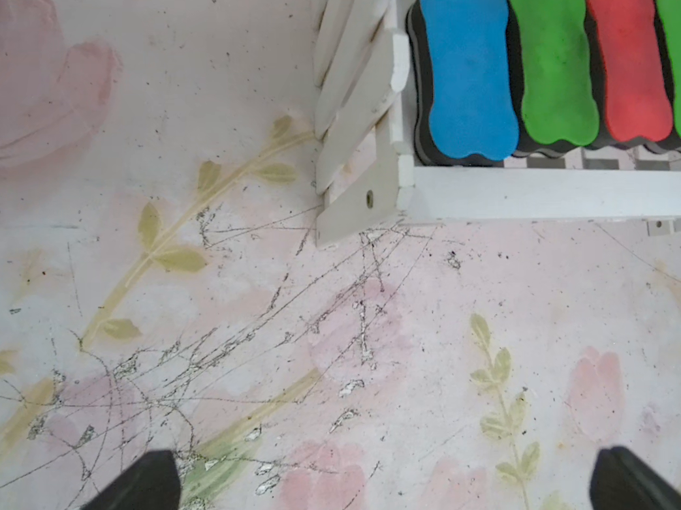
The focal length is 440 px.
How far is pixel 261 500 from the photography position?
28.7 cm

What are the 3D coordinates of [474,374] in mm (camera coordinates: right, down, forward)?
(99, 81, 317)

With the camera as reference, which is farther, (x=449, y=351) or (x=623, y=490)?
(x=449, y=351)

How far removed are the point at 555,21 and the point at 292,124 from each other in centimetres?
18.1

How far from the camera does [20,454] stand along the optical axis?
0.876 feet

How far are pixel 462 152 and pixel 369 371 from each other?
0.18m

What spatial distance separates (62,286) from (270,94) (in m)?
0.17

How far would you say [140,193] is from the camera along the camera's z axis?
11.23 inches

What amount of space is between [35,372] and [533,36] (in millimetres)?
305

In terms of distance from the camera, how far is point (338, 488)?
0.968 ft

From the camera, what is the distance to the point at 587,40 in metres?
0.17

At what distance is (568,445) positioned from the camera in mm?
326

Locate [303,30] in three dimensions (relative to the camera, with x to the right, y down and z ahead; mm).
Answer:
(-25, -151, 310)

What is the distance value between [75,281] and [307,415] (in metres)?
0.16

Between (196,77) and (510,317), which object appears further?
(510,317)

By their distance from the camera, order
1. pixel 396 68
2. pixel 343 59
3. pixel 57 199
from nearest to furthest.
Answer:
pixel 396 68 < pixel 343 59 < pixel 57 199

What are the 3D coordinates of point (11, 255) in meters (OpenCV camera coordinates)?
(-0.185, -0.001, 0.272)

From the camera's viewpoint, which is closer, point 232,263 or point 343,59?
point 343,59

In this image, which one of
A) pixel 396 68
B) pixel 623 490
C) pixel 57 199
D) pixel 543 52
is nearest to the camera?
pixel 623 490

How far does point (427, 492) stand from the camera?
305 millimetres

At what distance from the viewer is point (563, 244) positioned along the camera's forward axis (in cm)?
33.7

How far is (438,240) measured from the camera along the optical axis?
319 millimetres

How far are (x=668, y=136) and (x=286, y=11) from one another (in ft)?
0.82
